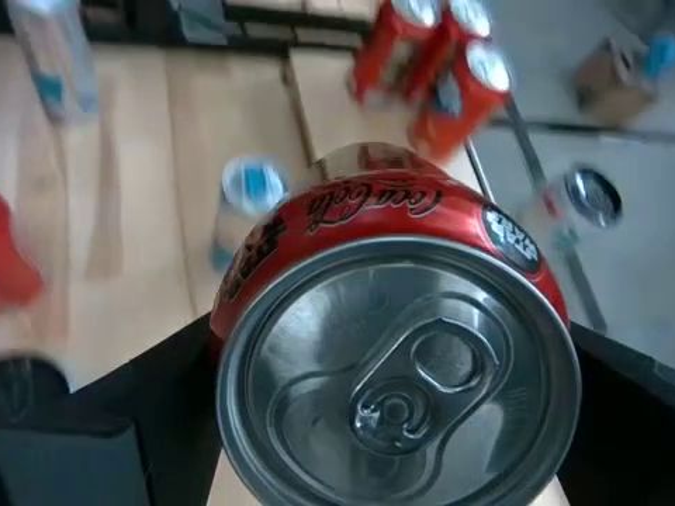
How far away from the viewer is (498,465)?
75mm

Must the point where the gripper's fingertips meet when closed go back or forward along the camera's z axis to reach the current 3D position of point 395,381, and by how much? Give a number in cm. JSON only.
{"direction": "back", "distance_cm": 3.9}

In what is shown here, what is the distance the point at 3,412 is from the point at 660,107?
10.014ft

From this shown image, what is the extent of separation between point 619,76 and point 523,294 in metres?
2.41

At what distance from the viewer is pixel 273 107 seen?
54.6 cm

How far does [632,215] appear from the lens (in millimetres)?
1998

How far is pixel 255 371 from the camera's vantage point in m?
0.07

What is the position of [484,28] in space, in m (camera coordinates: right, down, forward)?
(0.150, -0.229, 0.459)

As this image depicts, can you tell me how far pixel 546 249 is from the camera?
38.3 cm

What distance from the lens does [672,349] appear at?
174.9 centimetres

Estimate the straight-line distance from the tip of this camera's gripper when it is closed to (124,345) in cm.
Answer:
34.9

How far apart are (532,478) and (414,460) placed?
2.0 cm

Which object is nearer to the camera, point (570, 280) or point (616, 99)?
point (570, 280)

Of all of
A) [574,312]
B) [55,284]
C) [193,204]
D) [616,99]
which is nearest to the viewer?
[55,284]

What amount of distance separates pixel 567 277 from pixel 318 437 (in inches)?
73.84

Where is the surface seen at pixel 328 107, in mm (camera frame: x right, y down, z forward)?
(-10, -164, 512)

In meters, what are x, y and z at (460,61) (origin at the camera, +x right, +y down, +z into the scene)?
(0.119, -0.185, 0.436)

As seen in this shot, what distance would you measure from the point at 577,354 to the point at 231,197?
0.29m

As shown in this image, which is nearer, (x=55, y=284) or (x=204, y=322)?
(x=204, y=322)

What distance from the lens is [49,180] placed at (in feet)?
1.41

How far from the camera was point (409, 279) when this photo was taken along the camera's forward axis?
68mm

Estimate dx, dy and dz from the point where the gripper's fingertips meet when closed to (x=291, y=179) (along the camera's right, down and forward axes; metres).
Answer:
(-0.063, -0.100, 0.403)

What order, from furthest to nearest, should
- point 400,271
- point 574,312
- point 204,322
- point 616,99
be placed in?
1. point 616,99
2. point 574,312
3. point 204,322
4. point 400,271

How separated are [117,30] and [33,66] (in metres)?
0.14

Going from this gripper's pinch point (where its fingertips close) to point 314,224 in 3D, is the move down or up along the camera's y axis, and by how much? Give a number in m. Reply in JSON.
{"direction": "up", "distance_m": 0.022}

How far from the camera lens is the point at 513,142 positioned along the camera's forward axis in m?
1.93

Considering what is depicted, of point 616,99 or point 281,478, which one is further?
point 616,99
